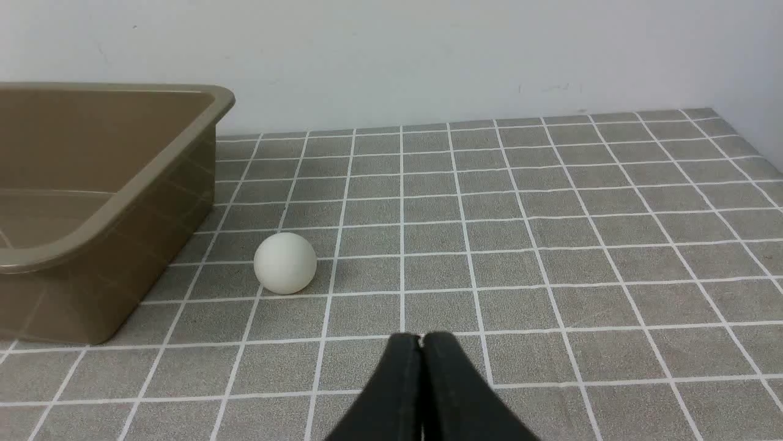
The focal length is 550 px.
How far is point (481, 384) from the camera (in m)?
0.092
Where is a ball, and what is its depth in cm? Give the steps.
Position in the image: (284, 259)
Edges: (254, 263), (316, 263)
Span in pixels = 316 - 254 = 62 px
Actual span ≈ 4.0 cm
Depth = focal length * actual span / span in pixels = 550 * 4.0 / 62 = 35.5 cm
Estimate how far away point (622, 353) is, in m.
0.322
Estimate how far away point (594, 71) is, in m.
0.567
